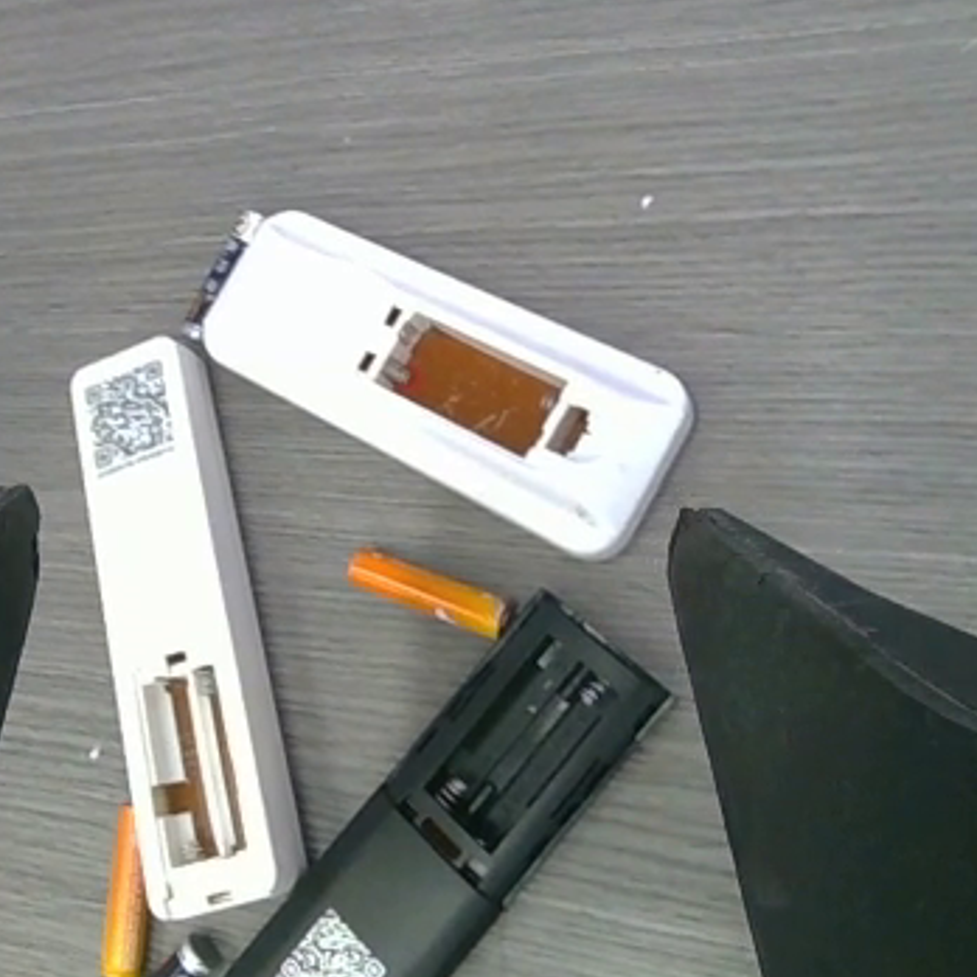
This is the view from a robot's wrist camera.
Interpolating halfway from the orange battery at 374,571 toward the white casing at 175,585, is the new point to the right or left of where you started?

Left.

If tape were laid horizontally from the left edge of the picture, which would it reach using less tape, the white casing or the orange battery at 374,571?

The white casing.

